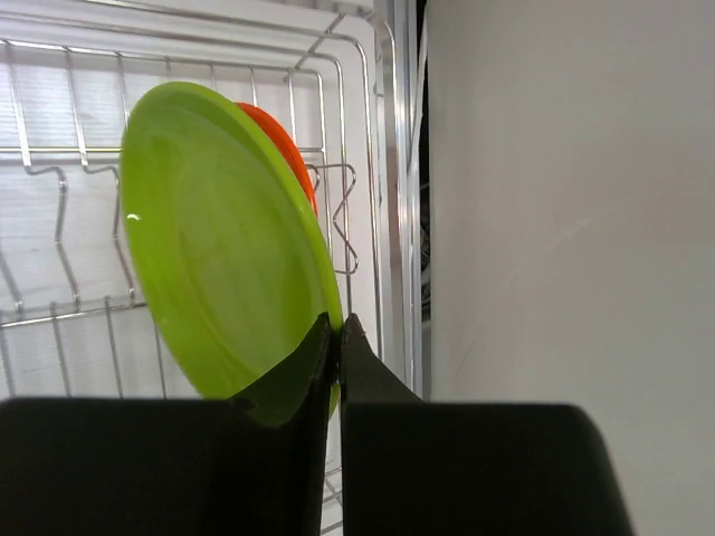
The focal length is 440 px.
Order the spot at (641, 417) and the spot at (430, 369) by distance to the camera: which is closest?
Answer:
the spot at (641, 417)
is the spot at (236, 386) further away than 0.3 meters from cam
Answer yes or no.
Answer:
no
How far away does the spot at (322, 91) sit from the point where this was shot? Round it.
Answer:
0.39 meters
What's the camera depth reading for the spot at (518, 35)? Round it.
Answer:
0.39 meters
